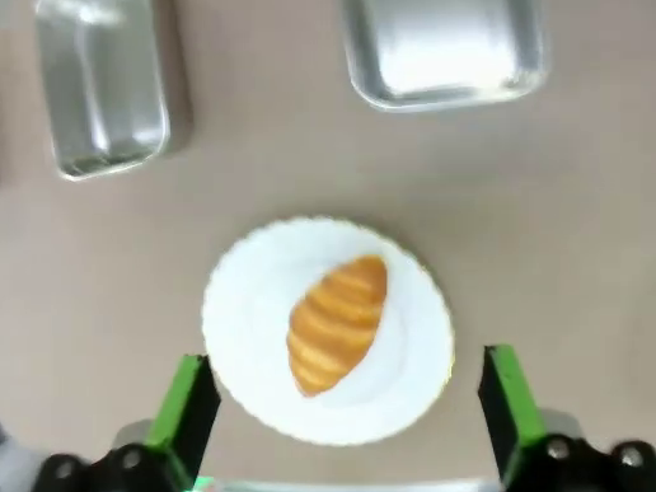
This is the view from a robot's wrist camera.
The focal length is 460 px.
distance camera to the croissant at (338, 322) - 12.2 inches
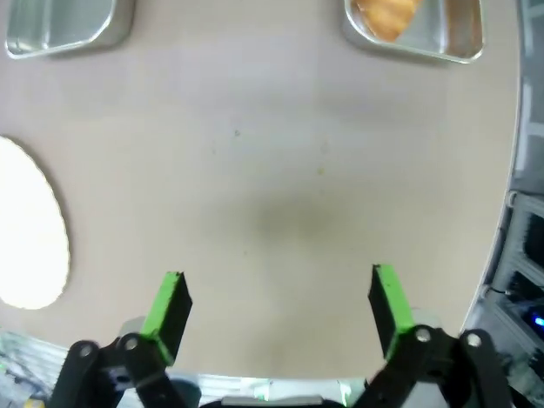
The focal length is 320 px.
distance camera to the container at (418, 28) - 9.5 inches
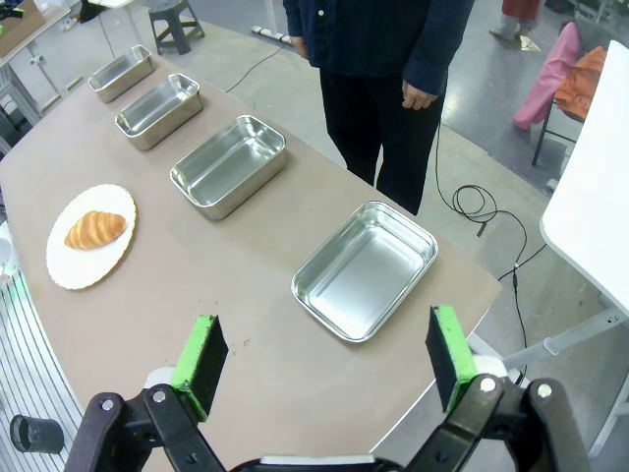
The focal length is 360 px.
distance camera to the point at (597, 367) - 45.3 inches
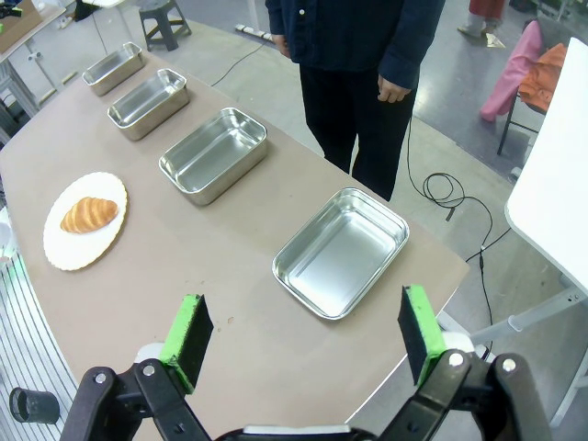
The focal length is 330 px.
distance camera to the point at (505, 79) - 57.9 inches
